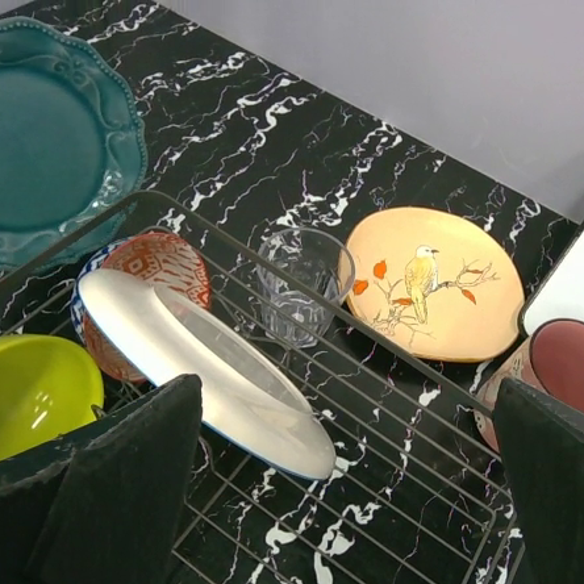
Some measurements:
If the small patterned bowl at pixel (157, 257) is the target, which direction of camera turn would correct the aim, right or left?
left
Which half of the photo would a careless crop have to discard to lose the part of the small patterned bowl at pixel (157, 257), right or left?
left
